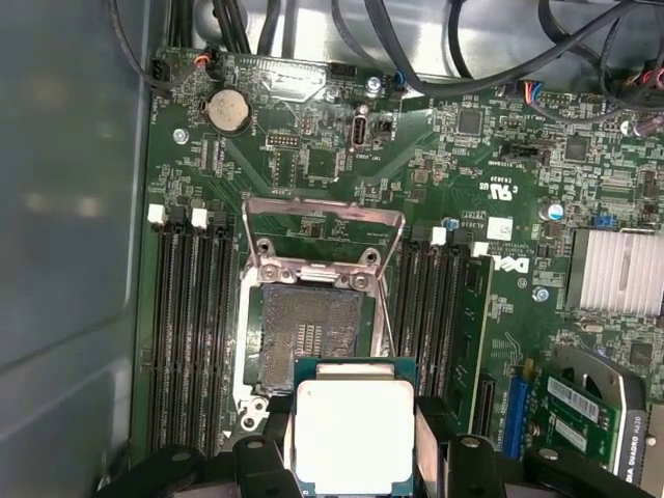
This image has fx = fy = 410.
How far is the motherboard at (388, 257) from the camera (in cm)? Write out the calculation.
True span ≈ 26.5 cm
Endpoints: (141, 257), (657, 257)
Apparent span = 657 − 141 = 516 px
Distance = focal length × true span / apparent span = 410 × 26.5 / 516 = 21.1 cm
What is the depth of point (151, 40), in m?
0.203
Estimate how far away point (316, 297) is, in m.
0.213
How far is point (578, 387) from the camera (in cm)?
17.5
